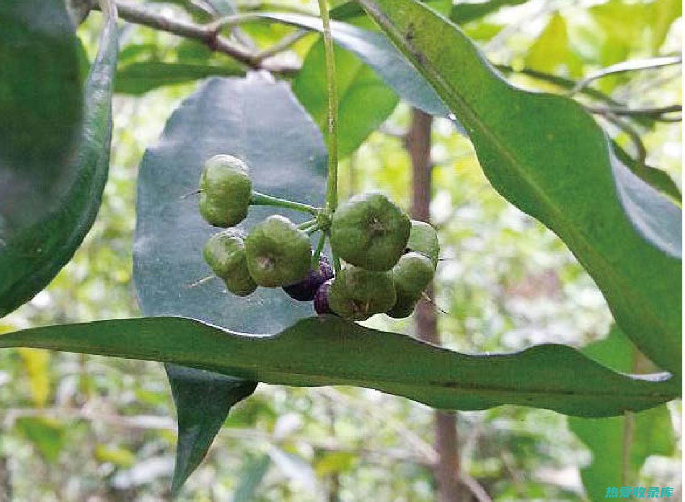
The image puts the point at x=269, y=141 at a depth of 23.2 cm.
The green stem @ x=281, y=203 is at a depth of 18.8 cm.
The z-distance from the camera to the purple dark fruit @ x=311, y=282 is 18.7 cm.
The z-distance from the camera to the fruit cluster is 18.2 cm.
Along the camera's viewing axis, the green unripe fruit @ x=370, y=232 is 17.5 cm out.
